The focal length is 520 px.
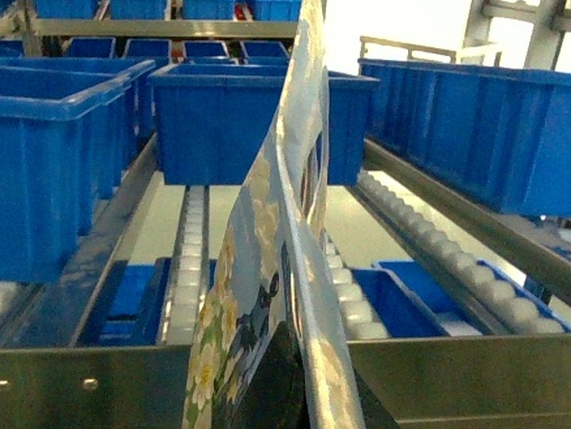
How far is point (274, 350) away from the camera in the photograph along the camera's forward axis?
3.22 inches

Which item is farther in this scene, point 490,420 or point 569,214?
point 569,214

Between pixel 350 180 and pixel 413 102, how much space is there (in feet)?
0.696

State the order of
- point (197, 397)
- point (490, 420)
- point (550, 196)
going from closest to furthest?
point (197, 397)
point (490, 420)
point (550, 196)

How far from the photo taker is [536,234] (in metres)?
0.600

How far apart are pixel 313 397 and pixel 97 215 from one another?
1.799 ft

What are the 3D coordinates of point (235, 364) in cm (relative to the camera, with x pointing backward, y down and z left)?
(-13.5, 3.9, 1.3)

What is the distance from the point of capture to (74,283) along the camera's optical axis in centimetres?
44.4

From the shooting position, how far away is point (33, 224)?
438mm

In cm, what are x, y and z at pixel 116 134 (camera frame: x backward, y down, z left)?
(-65.8, -10.2, 21.6)

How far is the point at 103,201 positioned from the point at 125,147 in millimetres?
129

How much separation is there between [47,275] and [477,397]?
36.3cm

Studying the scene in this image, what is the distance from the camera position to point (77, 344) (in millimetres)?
362

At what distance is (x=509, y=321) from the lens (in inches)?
19.39

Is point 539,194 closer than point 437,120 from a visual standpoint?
Yes

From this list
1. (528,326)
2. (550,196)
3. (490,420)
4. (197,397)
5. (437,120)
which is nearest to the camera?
(197,397)

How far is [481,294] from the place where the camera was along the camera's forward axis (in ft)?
1.767

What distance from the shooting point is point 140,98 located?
2.579 feet

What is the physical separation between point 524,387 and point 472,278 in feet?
0.622

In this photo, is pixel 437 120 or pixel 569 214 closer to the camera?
pixel 569 214

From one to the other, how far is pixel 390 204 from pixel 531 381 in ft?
1.528

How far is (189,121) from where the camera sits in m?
0.767

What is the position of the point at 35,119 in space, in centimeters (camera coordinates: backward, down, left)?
(-40.5, -7.6, 19.9)
